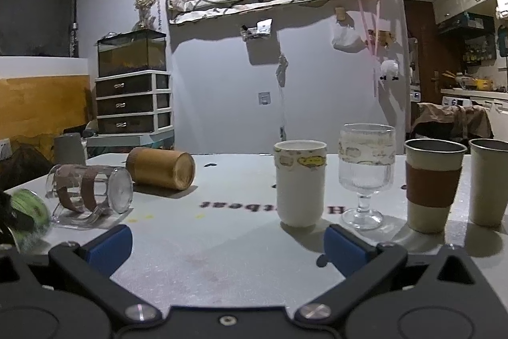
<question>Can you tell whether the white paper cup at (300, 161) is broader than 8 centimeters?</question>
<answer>Nope.</answer>
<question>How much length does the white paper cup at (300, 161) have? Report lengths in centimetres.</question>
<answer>10.8</answer>
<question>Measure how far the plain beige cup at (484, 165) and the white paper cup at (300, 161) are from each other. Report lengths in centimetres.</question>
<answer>23.9</answer>
